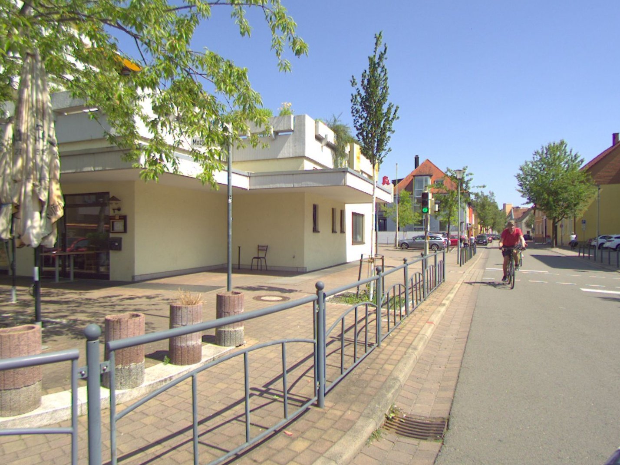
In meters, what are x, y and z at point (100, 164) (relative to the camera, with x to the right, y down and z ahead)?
(-4.54, -1.42, 9.11)

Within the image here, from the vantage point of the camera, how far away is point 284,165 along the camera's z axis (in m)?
15.1

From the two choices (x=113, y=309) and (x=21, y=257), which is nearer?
(x=113, y=309)

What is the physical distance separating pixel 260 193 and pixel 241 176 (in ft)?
8.54

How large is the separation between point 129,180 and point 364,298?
7160 millimetres

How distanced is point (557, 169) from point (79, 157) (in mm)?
51292

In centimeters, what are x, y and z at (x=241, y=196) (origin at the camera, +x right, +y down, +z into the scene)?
(-253, -129, 1570)

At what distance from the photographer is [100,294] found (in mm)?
9033

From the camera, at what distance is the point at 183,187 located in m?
13.4

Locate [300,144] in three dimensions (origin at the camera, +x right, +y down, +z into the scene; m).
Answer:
(-0.33, -2.90, 14.83)

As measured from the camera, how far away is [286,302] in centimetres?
842

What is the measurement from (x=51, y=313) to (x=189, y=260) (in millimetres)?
6741

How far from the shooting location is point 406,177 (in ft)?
221

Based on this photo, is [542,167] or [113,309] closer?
[113,309]

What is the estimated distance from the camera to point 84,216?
15.0 m

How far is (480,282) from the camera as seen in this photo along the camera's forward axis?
13.2 m

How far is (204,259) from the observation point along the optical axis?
14.6m

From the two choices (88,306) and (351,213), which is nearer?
(88,306)

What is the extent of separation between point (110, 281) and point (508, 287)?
10.8 metres

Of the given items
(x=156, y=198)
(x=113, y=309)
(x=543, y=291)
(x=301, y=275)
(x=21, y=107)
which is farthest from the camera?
(x=301, y=275)

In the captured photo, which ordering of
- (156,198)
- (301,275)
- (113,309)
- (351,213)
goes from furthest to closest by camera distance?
(351,213), (301,275), (156,198), (113,309)

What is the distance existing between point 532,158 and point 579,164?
5.17m

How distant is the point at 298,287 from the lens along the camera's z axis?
10.4 meters
